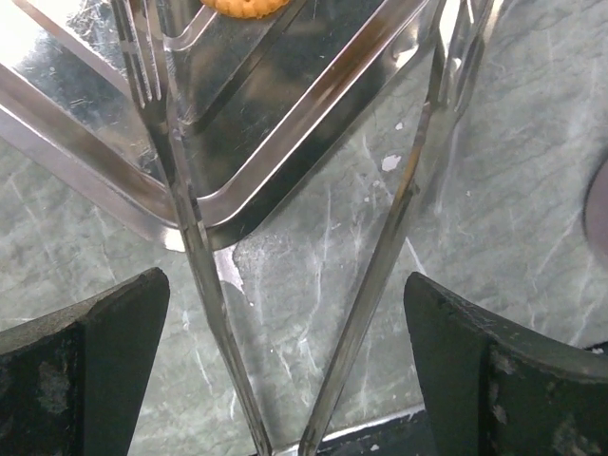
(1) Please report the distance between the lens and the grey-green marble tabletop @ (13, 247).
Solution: 18.1 cm
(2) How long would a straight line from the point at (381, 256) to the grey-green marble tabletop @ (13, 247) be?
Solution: 16.7 cm
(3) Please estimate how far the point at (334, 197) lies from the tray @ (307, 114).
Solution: 3.7 cm
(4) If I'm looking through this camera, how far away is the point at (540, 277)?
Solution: 19.8 cm
